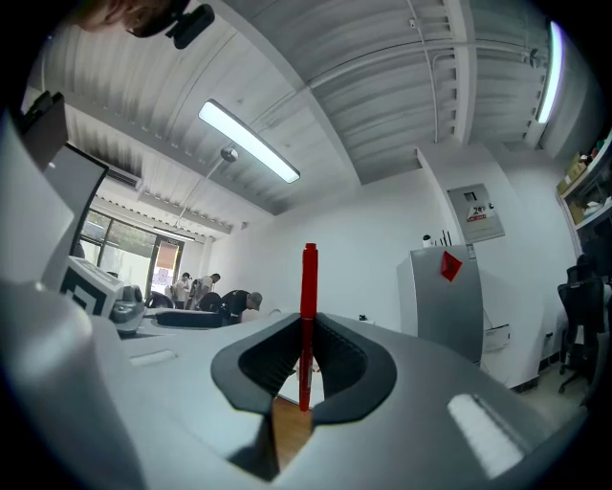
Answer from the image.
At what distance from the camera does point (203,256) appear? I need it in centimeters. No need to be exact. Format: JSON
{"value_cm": 403}
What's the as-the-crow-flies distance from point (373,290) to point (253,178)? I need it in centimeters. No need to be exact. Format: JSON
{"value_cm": 221}
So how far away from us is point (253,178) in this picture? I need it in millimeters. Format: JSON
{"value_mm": 2007}
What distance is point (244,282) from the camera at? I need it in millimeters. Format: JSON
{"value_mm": 2703}
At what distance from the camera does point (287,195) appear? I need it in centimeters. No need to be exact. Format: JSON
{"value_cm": 243}
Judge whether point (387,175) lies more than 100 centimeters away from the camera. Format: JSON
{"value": true}
